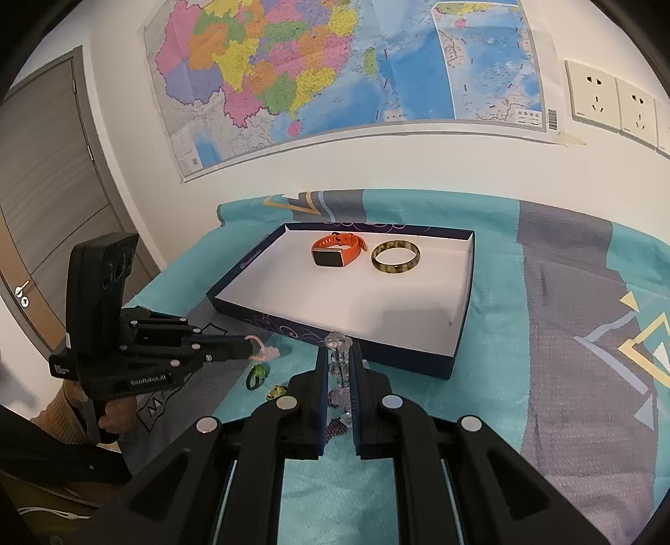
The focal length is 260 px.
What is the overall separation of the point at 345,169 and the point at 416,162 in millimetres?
128

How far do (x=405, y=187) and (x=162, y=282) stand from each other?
0.500m

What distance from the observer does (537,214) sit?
0.890ft

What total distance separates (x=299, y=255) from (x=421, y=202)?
0.204 meters

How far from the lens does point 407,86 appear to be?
10.56 inches

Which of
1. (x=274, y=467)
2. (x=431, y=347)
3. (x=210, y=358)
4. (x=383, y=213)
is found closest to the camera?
(x=274, y=467)

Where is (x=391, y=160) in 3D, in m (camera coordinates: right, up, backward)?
(0.087, 0.204, -0.363)

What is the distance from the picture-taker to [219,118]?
45.1 centimetres

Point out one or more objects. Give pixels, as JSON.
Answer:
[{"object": "green ring", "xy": [256, 375]}, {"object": "clear crystal bead bracelet", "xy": [336, 342]}]

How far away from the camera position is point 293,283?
1.076 ft

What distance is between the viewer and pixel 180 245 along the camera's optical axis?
987 millimetres

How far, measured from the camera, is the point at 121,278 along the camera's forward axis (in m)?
0.152

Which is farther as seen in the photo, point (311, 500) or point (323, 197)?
point (323, 197)

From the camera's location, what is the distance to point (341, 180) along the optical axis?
43.3cm

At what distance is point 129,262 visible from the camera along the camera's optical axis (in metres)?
0.167

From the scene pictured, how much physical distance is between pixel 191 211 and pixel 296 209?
512 mm

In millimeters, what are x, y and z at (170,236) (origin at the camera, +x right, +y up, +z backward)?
(-777, 250, -1002)

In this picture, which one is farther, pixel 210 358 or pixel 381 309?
pixel 381 309
